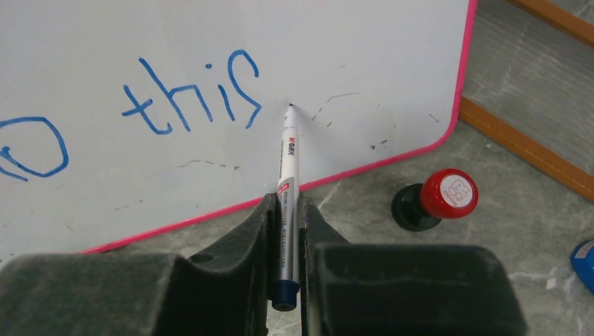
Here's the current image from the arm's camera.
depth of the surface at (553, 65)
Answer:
Estimated at 0.333 m.
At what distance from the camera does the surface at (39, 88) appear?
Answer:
The surface at (39, 88) sits about 0.161 m away.
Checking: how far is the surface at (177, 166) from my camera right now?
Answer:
Around 0.211 m.
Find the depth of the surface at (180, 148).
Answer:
About 0.203 m.
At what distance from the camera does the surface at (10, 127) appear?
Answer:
The depth is 0.169 m.
